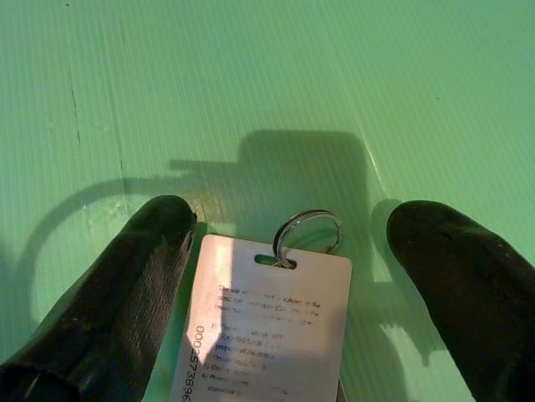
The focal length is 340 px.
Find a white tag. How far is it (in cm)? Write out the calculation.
Position in the image: (268, 327)
Edge pixels: (188, 316), (342, 343)
Apparent size = √((342 − 188)² + (343 − 316)²) = 156 px
True size ≈ 4.5 cm
Depth = focal length × true size / apparent size = 340 × 4.5 / 156 = 9.8 cm
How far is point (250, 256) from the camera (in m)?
0.103
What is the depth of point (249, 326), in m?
0.097
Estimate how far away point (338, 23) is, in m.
0.143
